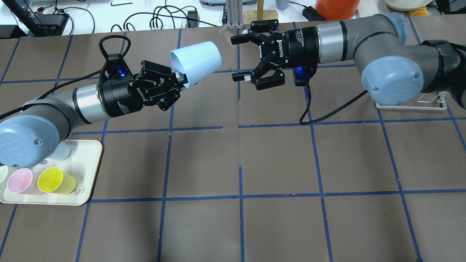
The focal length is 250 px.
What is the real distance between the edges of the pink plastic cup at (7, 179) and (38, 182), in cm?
10.0
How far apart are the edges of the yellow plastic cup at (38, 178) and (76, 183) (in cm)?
10.0
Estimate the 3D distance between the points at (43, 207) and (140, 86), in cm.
61.0
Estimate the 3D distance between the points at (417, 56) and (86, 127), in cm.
97.2
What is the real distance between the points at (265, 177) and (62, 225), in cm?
64.1
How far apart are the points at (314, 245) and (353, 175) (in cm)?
24.9
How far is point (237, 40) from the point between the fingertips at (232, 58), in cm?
4.5
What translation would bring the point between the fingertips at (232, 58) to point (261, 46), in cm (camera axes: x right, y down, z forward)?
6.0, -2.0, -1.9
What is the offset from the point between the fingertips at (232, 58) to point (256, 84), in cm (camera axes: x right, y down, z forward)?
4.8, 6.2, -3.9
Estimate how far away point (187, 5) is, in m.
1.25
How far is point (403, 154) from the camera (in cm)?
81.0
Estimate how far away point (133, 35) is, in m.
1.09
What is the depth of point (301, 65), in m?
0.51
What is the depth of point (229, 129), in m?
0.88
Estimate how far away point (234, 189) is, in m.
0.80
